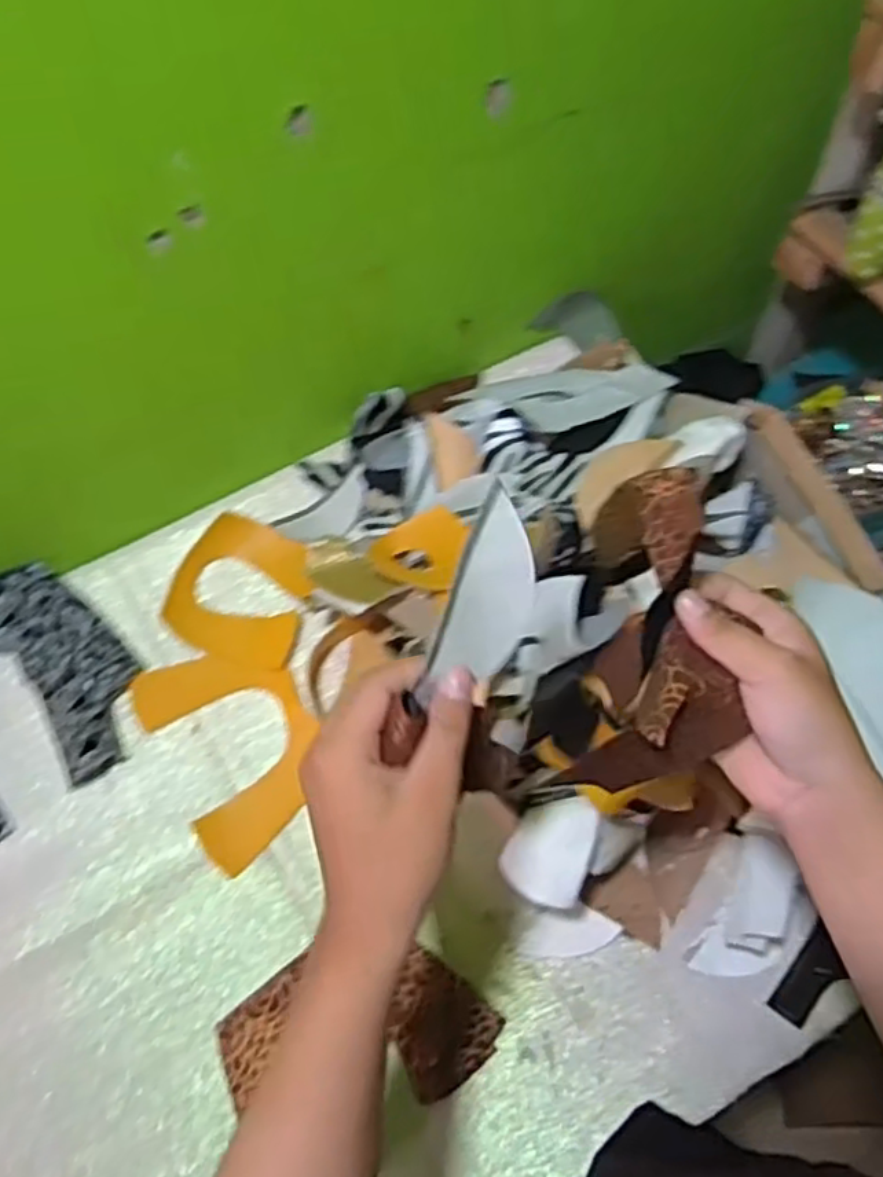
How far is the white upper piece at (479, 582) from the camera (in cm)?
39.2
